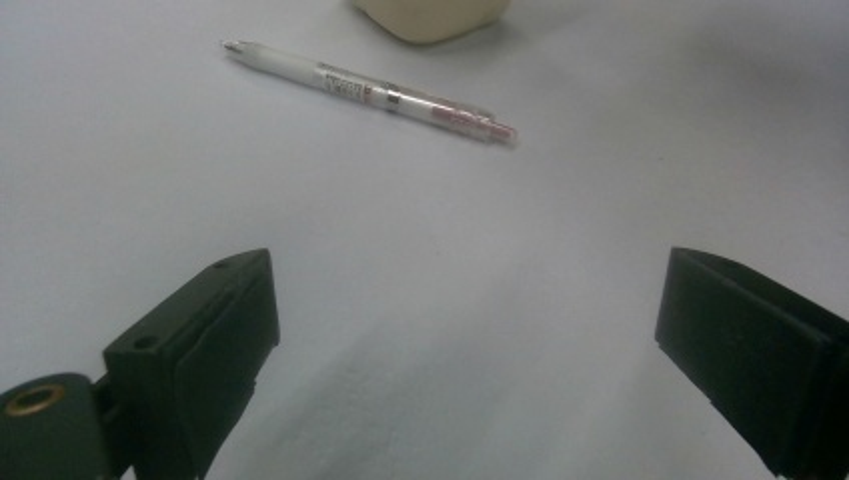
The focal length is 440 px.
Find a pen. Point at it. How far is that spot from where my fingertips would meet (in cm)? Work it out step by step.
Where the fingertips would meet: pixel (461, 268), depth ≈ 11.4 cm
Pen: pixel (455, 115), depth ≈ 19.1 cm
Forward = object depth - fingertip depth = 19.1 - 11.4 = 7.7 cm
Right of the fingertips ≈ 0.4 cm
Down from the fingertips ≈ -6.3 cm
Total distance = sqrt(forward^2 + right^2 + down^2) = sqrt(7.7^2 + 0.4^2 + (-6.3)^2) = 10.0 cm
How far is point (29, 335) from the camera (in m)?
0.13
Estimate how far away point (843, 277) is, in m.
0.17
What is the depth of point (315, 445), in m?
0.12
